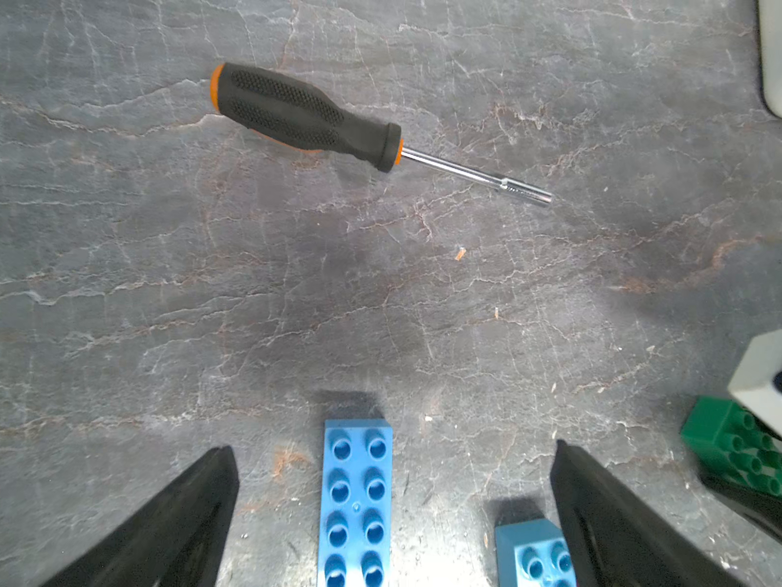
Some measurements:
Question: Starting at the small blue brick near (532, 556) in the picture, which horizontal direction leads toward the long blue brick near (356, 503), right or left?
Answer: left

Question: Suppose the picture is shown in a mirror. Does the small blue brick near (532, 556) then appear on the left?
Answer: yes

